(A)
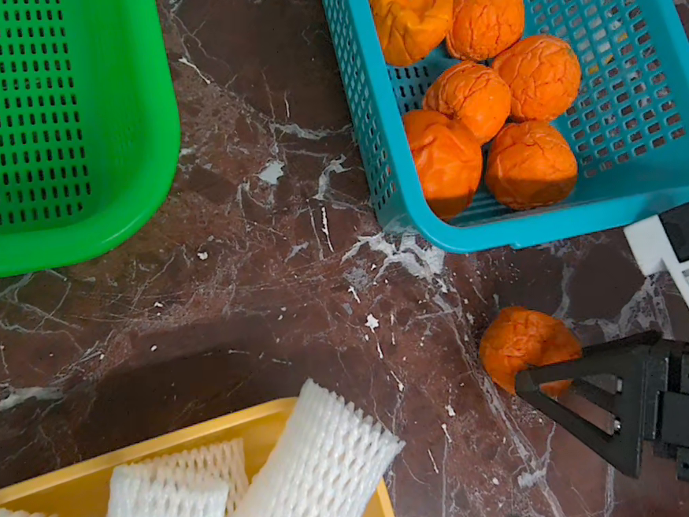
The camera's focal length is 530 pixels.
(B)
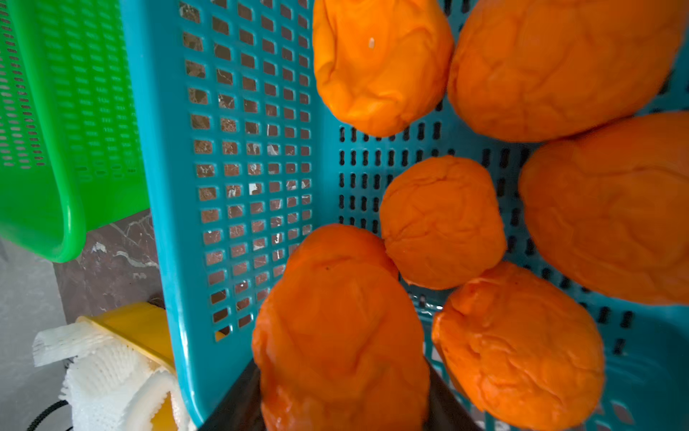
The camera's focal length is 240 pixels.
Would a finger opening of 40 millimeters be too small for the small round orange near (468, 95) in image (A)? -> Yep
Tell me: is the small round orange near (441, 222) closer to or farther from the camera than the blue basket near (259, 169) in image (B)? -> Closer
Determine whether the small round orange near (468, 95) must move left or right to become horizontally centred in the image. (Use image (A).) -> Left
